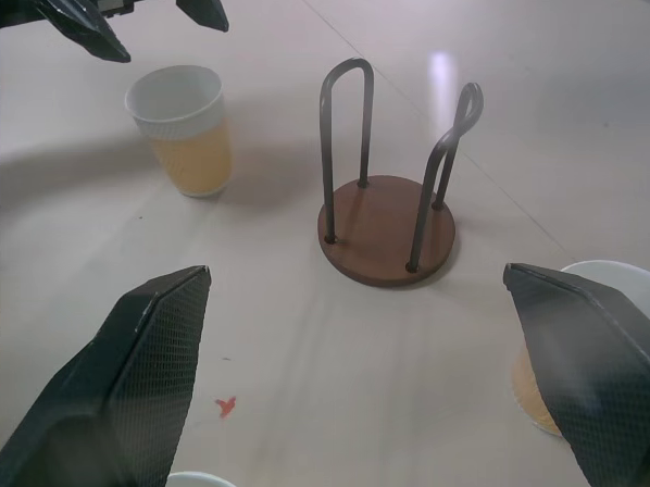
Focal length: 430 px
Compute the depth of the spot at pixel (404,169) in camera coordinates. Answer in m. No need to be exact.
Answer: 0.38 meters
Estimate the real-world distance between the spot at pixel (63,273) and the spot at pixel (415,63). Answer in m. No need to be exact.
Answer: 0.42 meters
The spot at pixel (429,225) is how far from the camera in m? No need to be exact.
Answer: 0.33 meters
